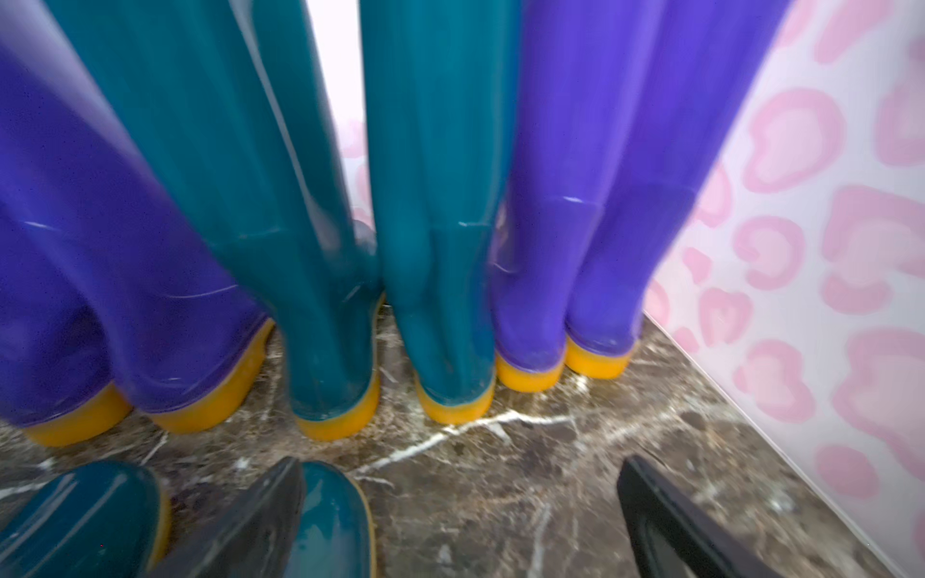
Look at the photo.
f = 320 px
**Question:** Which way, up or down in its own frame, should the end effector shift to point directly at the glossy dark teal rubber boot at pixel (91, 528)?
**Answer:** down

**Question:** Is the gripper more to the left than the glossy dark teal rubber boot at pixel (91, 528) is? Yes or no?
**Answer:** no

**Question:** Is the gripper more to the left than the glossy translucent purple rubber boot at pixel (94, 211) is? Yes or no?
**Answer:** no

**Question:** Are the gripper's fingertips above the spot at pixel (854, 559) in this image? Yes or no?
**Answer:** yes

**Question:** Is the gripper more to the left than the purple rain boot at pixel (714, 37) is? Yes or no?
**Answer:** yes

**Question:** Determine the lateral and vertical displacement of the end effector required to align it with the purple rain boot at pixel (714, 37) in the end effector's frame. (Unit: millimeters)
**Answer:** right: 100 millimeters, up: 114 millimeters

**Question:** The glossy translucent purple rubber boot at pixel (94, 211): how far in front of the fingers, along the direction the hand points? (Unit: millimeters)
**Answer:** 77 millimeters

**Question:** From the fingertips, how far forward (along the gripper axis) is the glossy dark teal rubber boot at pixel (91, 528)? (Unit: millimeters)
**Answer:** 22 millimeters

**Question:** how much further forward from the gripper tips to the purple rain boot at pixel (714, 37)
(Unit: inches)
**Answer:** 3.7 inches

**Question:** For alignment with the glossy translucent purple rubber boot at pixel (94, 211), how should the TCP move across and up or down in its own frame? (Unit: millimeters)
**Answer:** left: 161 millimeters, up: 54 millimeters

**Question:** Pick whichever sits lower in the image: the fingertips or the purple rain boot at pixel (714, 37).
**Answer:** the fingertips

